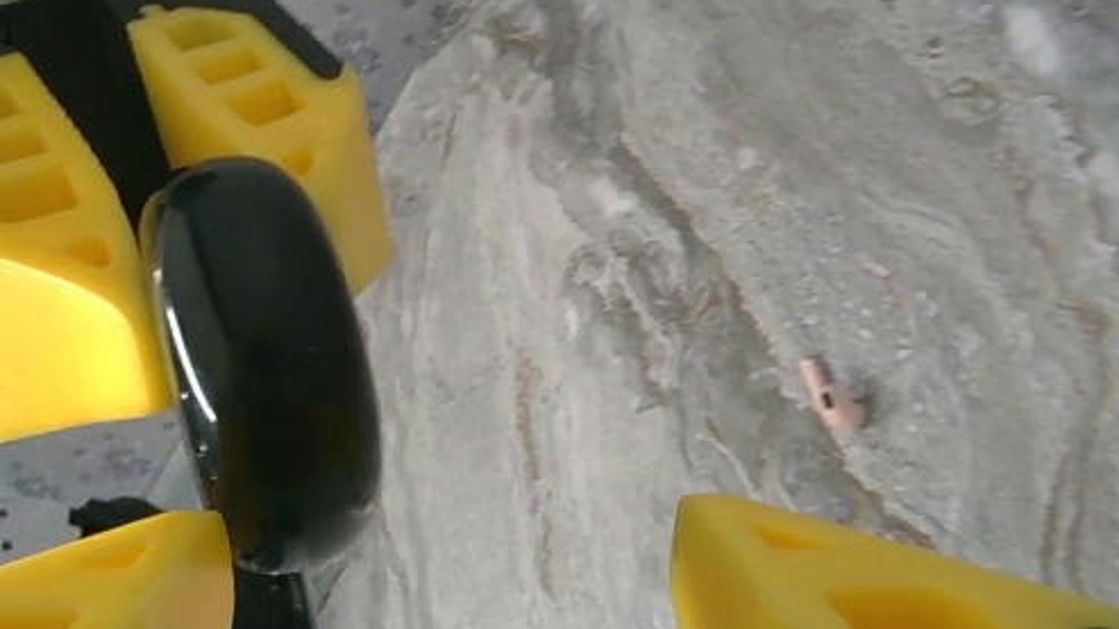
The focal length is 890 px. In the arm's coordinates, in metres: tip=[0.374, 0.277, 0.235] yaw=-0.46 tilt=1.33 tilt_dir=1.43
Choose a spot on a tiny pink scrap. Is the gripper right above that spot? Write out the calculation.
Tiny pink scrap: pixel (822, 391)
Spot straight below the gripper: (449, 540)
Error right in the picture ≈ -0.059 m (measured in the arm's xy plane; from this camera angle, the point appears right of the landing spot)
Error up in the picture ≈ 0.115 m
Picture right, in the arm's axes = (cos(yaw), sin(yaw)) = (cos(-0.46), sin(-0.46)) = (0.896, -0.444)
Picture up, in the arm's axes = (-sin(yaw), cos(yaw)) = (0.444, 0.896)
Move = error right × picture right + error up × picture up = -0.059 × (0.896, -0.444) + 0.115 × (0.444, 0.896) = (-0.002, 0.129) m
New position = tip + move = (0.374, 0.277) + (-0.002, 0.129) = (0.372, 0.406) m
Distance to move = √((-0.002)² + 0.129²) = 0.129 m
Lined up (within 0.02 m)? 0.129 ≥ 0.02, so no
